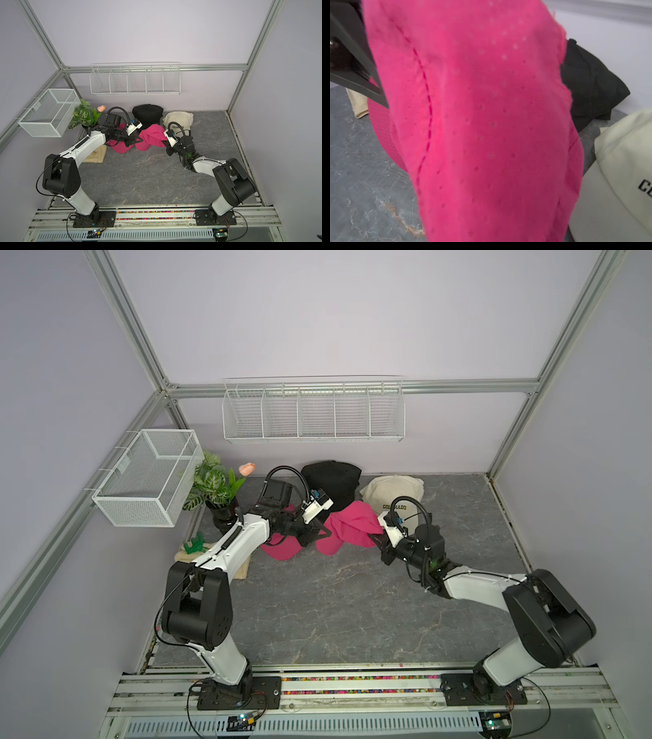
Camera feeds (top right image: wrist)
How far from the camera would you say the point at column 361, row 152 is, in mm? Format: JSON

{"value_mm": 315}

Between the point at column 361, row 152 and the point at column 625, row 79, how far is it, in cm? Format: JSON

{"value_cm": 56}

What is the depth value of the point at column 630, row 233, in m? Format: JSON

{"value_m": 0.20}

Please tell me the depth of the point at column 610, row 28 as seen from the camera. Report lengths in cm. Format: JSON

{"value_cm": 36}

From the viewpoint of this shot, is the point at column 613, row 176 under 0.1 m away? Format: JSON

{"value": false}

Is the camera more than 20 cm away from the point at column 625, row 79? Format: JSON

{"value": true}

